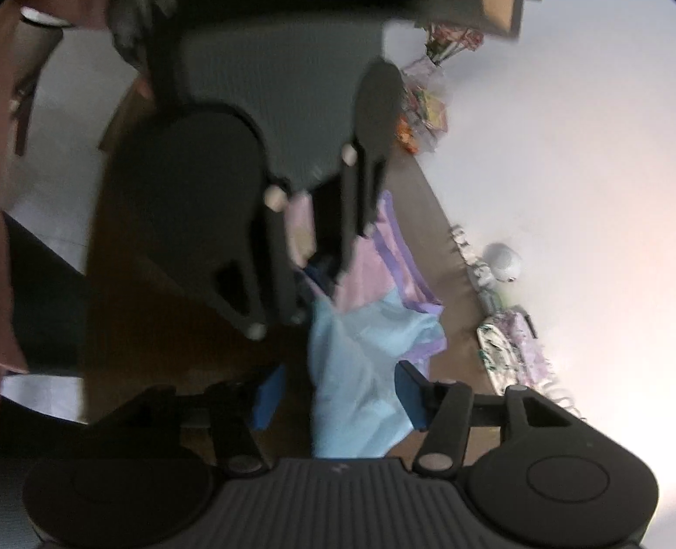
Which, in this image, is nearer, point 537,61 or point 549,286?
point 549,286

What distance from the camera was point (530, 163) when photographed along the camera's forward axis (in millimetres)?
741

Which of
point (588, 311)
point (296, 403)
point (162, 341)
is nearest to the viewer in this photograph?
point (162, 341)

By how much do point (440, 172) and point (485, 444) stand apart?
0.779 m

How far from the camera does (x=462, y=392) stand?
89 millimetres

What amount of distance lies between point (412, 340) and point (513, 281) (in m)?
0.531

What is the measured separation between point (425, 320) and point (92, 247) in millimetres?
289

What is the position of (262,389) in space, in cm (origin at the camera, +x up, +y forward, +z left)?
(-3.7, 9.9, 2.4)

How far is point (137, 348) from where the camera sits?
11.7 cm

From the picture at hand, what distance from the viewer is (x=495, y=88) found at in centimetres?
83.4

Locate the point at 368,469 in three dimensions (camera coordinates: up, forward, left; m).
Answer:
(-0.035, 0.051, -0.005)

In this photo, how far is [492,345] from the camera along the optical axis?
515 mm

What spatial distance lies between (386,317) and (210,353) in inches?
6.49

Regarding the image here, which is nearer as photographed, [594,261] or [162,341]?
[162,341]

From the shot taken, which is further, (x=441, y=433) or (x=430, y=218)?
(x=430, y=218)

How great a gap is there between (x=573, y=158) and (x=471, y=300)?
1.667 feet

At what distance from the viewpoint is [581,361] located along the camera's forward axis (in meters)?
0.580

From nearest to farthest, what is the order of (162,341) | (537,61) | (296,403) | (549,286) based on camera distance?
(162,341) < (296,403) < (549,286) < (537,61)

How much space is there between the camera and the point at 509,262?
684mm

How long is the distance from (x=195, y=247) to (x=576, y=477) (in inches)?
4.30

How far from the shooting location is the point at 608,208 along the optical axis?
59.1 centimetres

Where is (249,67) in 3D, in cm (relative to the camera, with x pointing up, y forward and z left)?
(5.8, 7.6, 2.5)

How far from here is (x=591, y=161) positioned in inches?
24.70
